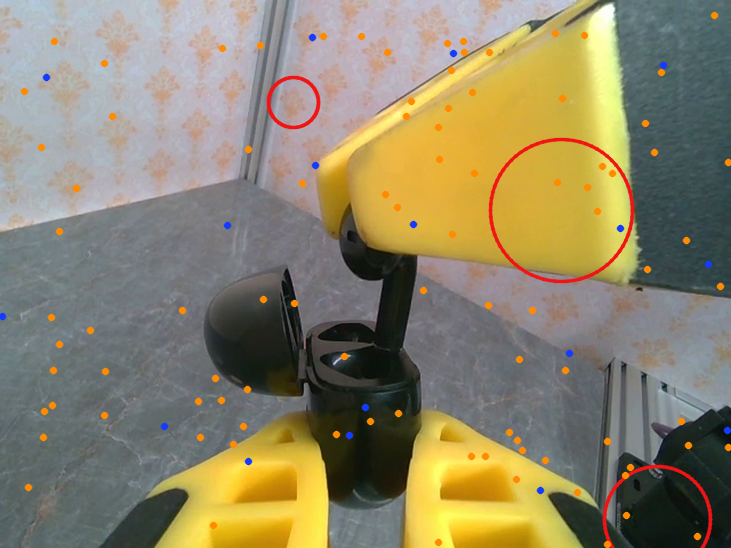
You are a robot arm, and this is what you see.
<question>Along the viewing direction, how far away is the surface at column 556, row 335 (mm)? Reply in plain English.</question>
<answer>Relative to the camera, the surface at column 556, row 335 sits at a depth of 717 millimetres.</answer>
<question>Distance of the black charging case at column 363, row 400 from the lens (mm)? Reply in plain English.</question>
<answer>The depth at the black charging case at column 363, row 400 is 71 millimetres.</answer>
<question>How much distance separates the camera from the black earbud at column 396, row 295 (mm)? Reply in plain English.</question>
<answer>The distance from the camera to the black earbud at column 396, row 295 is 82 millimetres.</answer>
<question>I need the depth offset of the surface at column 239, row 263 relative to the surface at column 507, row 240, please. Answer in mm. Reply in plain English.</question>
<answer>Along the viewing axis, the surface at column 239, row 263 lies beyond the surface at column 507, row 240 by 553 millimetres.</answer>
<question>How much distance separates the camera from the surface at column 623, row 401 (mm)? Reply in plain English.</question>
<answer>The surface at column 623, row 401 is at a depth of 593 millimetres.</answer>
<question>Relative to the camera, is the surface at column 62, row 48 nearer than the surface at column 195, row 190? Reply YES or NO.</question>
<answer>YES</answer>
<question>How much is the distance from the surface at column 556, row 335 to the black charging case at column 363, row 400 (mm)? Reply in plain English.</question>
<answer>The real-world distance between the surface at column 556, row 335 and the black charging case at column 363, row 400 is approximately 723 millimetres.</answer>
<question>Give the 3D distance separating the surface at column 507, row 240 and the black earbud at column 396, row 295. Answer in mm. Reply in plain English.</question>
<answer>Going straight from the surface at column 507, row 240 to the black earbud at column 396, row 295 covers 26 millimetres.</answer>
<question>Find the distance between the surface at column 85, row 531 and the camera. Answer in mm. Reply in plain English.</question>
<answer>From the look of it, the surface at column 85, row 531 is 298 millimetres from the camera.</answer>
